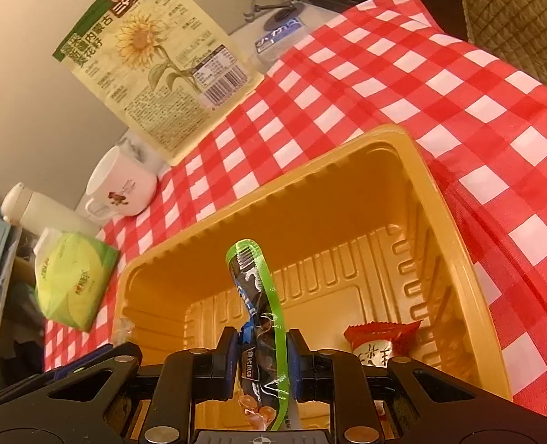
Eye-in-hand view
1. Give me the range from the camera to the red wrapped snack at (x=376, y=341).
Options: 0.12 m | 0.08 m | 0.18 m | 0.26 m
0.18 m
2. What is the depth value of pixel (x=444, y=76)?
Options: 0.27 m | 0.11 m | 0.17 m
0.27 m
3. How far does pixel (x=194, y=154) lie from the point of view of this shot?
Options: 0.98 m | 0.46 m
0.46 m
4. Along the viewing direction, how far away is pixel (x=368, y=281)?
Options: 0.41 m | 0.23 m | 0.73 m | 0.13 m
0.23 m
